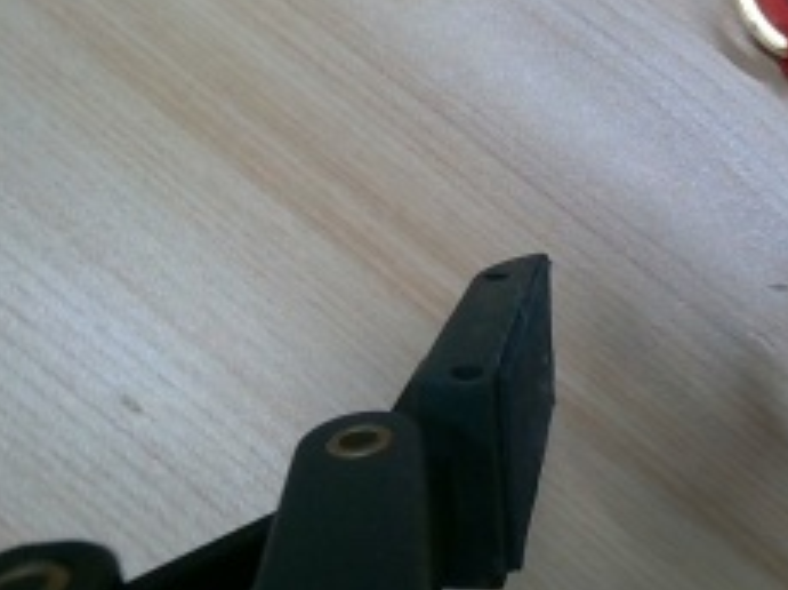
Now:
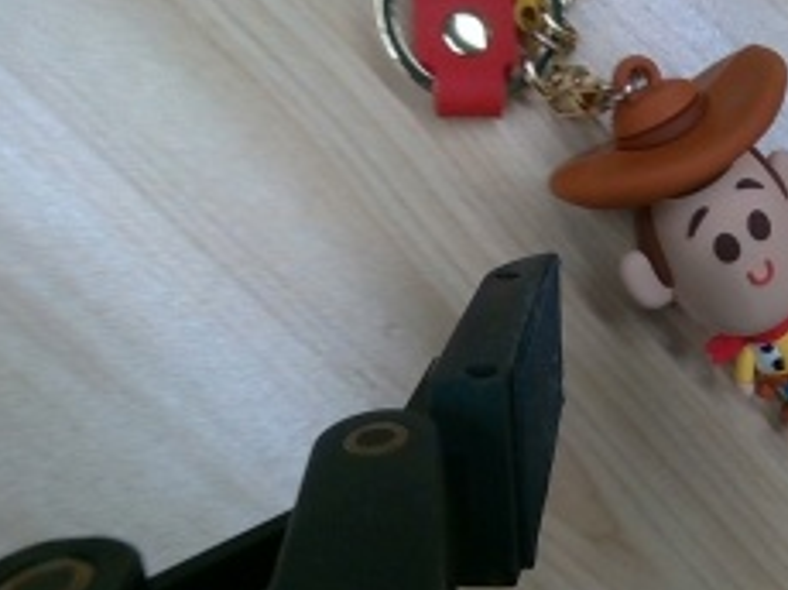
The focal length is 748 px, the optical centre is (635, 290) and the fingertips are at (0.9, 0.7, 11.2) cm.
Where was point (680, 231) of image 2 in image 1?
out of view
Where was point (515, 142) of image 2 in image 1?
out of view
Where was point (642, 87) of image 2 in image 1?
out of view
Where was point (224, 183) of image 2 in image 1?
[605, 168]
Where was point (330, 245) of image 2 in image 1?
[710, 213]
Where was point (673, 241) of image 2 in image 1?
out of view
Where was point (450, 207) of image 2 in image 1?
out of view
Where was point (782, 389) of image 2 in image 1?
out of view
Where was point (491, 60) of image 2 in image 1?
out of view
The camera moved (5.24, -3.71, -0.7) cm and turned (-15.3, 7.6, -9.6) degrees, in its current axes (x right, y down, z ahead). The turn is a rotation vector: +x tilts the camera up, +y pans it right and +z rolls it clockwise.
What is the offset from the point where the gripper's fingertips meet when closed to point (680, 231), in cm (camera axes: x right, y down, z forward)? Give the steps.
Same point in image 1: out of view, so can't triangulate
Depth ≈ 12.1 cm
Right of the camera = (x − centre x) × depth / focal length = (680 − 635) × 12.1 / 748 = 0.7 cm
Down from the camera = (y − centre y) × depth / focal length = (231 − 290) × 12.1 / 748 = -1.0 cm
Offset = (right, down, depth) − fingertips = (0.7, -1.0, 12.1) − (0.9, 0.7, 11.2) = (-0.2, -1.7, 0.9) cm
Between the fingers? maybe
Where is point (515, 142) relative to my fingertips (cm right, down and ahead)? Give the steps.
Same point in image 1: out of view, so can't triangulate
Depth ≈ 13.2 cm
Right of the camera = (x − centre x) × depth / focal length = (515 − 635) × 13.2 / 748 = -2.1 cm
Down from the camera = (y − centre y) × depth / focal length = (142 − 290) × 13.2 / 748 = -2.6 cm
Offset = (right, down, depth) − fingertips = (-2.1, -2.6, 13.2) − (0.9, 0.7, 11.2) = (-3.0, -3.3, 2.0) cm
Between the fingers? no
